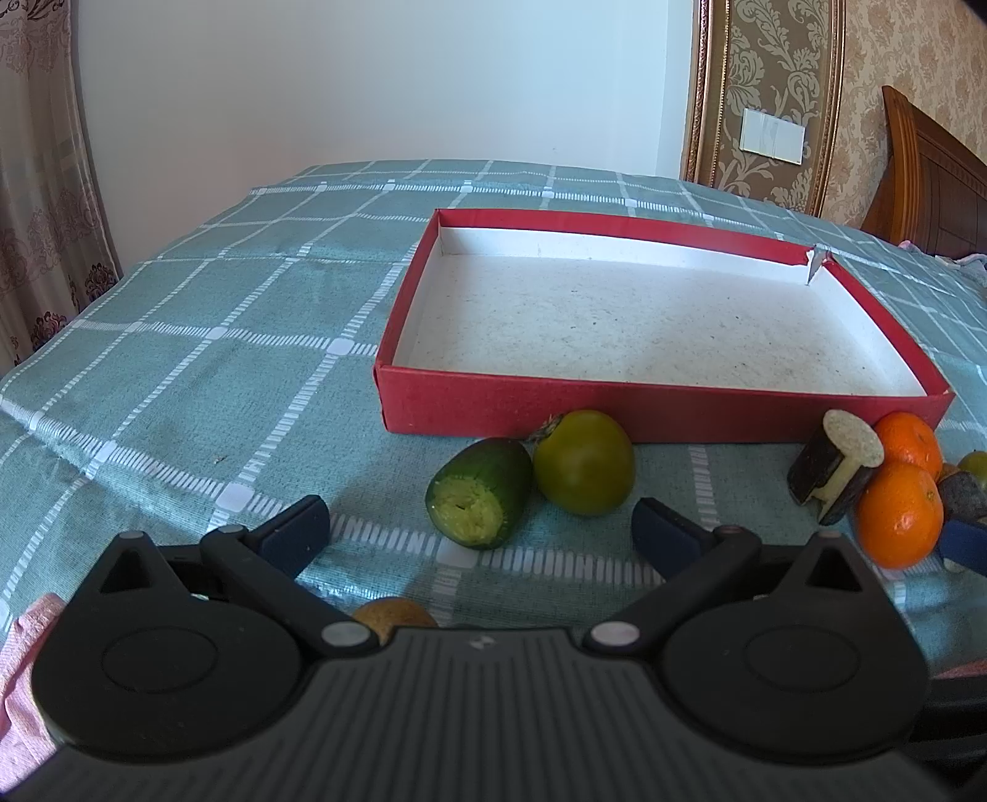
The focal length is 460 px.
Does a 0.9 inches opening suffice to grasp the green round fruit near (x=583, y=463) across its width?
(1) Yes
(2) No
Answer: 2
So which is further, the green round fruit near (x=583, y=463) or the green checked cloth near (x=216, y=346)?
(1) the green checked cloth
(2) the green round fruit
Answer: 1
